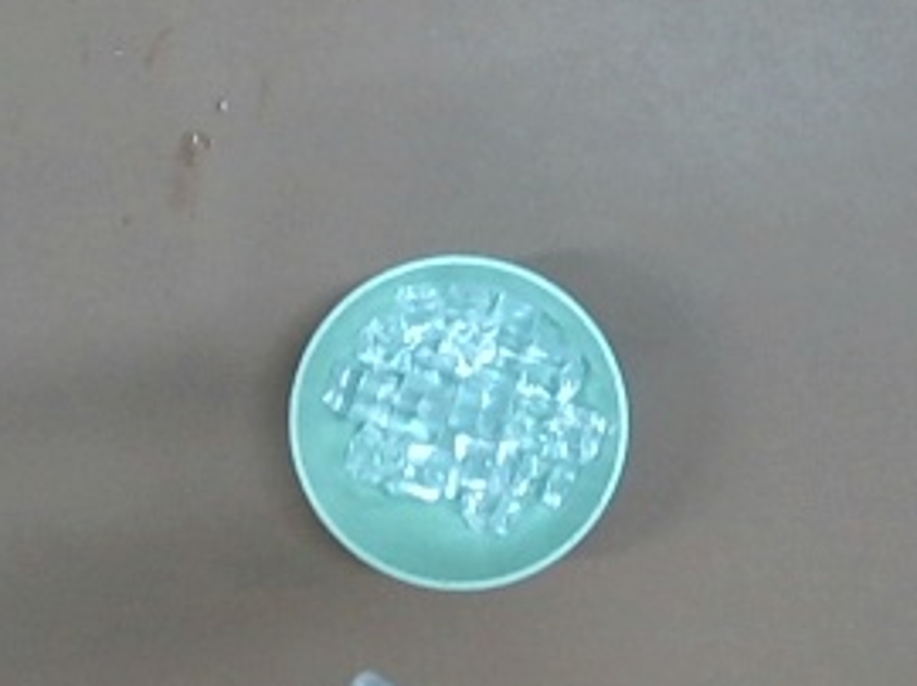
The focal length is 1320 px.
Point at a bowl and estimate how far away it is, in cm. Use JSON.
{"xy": [466, 426], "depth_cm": 55.0}
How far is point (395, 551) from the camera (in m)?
0.543
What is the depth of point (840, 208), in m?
0.557
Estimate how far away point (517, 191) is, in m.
0.562
